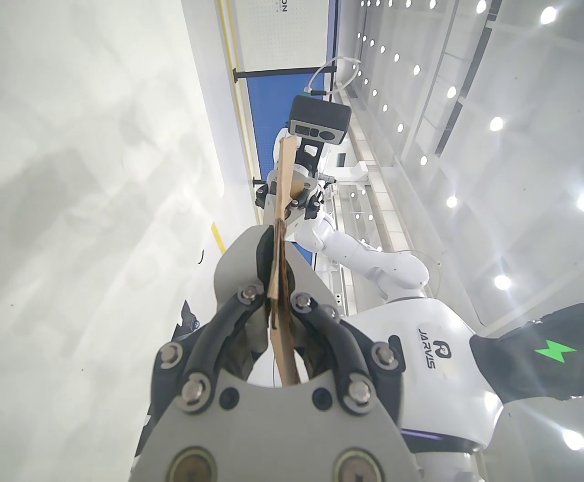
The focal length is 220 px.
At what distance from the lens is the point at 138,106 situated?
0.314 metres

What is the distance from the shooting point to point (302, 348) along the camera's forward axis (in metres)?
0.088

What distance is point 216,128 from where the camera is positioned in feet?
6.945

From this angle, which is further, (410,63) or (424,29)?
(410,63)

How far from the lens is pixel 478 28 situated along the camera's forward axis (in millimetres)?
3074

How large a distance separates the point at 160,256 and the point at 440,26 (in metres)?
6.324

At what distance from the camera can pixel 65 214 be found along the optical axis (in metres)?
0.217

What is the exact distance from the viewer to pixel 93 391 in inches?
9.71

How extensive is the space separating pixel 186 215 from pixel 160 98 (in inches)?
8.76

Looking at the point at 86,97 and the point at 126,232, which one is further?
the point at 126,232

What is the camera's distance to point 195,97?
49.2 centimetres

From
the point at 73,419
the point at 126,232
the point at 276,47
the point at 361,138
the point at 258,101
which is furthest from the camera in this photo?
the point at 361,138

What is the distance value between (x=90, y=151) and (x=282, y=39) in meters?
2.880

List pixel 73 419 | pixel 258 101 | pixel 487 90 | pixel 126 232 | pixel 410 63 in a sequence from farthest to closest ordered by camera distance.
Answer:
pixel 410 63
pixel 487 90
pixel 258 101
pixel 126 232
pixel 73 419

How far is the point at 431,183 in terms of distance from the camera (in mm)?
4527

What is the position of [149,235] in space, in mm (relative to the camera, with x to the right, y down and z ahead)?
(-215, -16, 357)

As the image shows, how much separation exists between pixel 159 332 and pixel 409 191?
5.920 metres

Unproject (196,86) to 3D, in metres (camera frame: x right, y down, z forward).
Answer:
(-0.192, -0.371, 0.494)

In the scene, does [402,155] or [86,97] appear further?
[402,155]

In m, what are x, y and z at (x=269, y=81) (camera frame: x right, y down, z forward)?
(-0.116, -1.978, 2.564)

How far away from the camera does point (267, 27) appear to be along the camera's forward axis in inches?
84.45

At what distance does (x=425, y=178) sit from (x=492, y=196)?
5.179 ft

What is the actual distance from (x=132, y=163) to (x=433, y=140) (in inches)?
225.11
